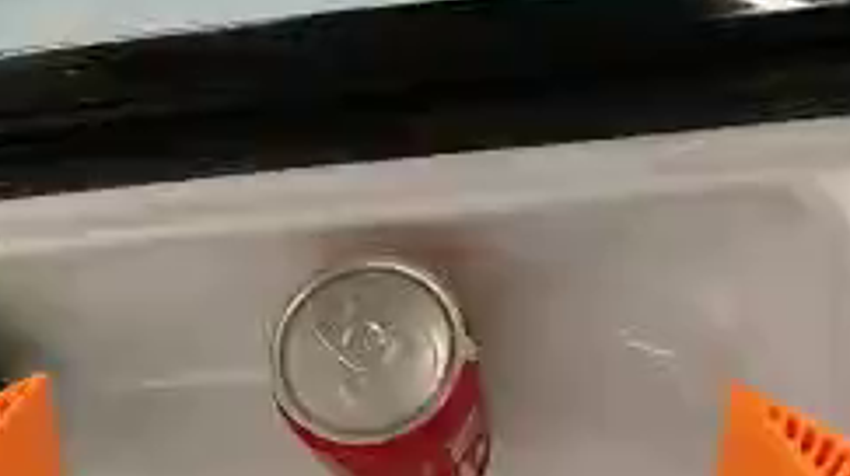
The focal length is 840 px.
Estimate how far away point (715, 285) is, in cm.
26.0
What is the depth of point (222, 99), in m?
0.184
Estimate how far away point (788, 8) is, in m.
0.167
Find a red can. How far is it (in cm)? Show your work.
Location: (379, 383)
Edges: (277, 404), (477, 373)
Size in pixels = sqrt((477 - 277)^2 + (404 - 373)^2) = 202 px
Actual size: about 5.4 cm
Distance = focal length * actual size / size in pixels = 840 * 5.4 / 202 = 22.5 cm
